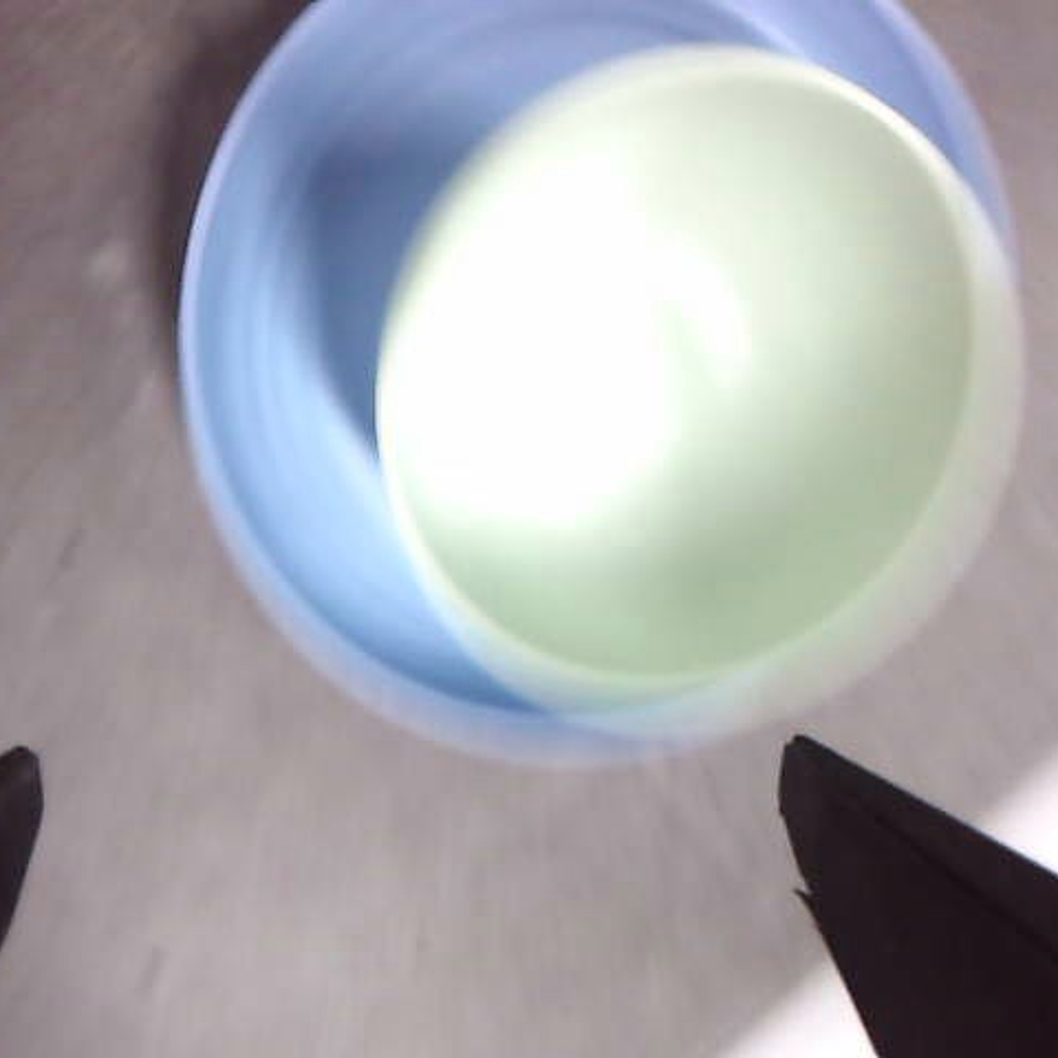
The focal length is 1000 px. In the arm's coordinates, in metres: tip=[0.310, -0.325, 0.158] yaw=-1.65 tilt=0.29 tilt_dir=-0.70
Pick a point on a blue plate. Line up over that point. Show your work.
Blue plate: pixel (378, 93)
Spot straight below the gripper: (334, 590)
Offset right in the picture ≈ 0.013 m
Offset up in the picture ≈ 0.115 m
Picture right, in the arm's axes = (cos(yaw), sin(yaw)) = (cos(-1.65), sin(-1.65)) = (-0.079, -0.997)
Picture up, in the arm's axes = (-sin(yaw), cos(yaw)) = (0.997, -0.079)
Move = offset right × picture right + offset up × picture up = 0.013 × (-0.079, -0.997) + 0.115 × (0.997, -0.079) = (0.114, -0.022) m
Goal = tip + move = (0.310, -0.325) + (0.114, -0.022) = (0.424, -0.347) m
Distance to move = √(0.114² + (-0.022)²) = 0.116 m
Lined up already (within 0.02 m)? 0.116 ≥ 0.02, so no
